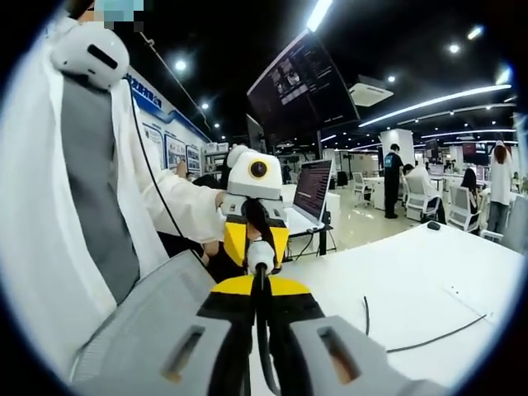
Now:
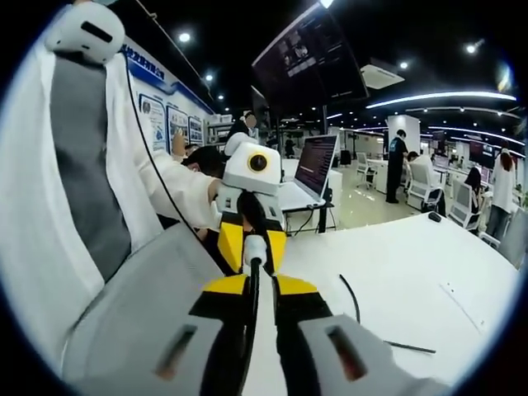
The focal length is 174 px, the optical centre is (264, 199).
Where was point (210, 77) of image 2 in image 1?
[206, 105]
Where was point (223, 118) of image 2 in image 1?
[220, 146]
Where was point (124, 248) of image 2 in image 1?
[133, 274]
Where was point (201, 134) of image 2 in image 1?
[199, 162]
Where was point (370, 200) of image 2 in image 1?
[369, 218]
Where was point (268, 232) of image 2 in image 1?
moved
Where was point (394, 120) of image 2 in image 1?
[387, 136]
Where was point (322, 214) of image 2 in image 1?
[322, 237]
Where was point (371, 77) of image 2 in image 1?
[361, 95]
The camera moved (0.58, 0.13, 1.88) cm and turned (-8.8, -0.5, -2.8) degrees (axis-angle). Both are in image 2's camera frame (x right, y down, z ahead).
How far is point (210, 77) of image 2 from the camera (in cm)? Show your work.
Match in image 1: (206, 105)
Lens distortion: too large to triangulate
Depth ≈ 294.8 cm
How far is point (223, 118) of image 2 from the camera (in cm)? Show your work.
Match in image 1: (220, 146)
Lens distortion: too large to triangulate
Depth ≈ 435.0 cm
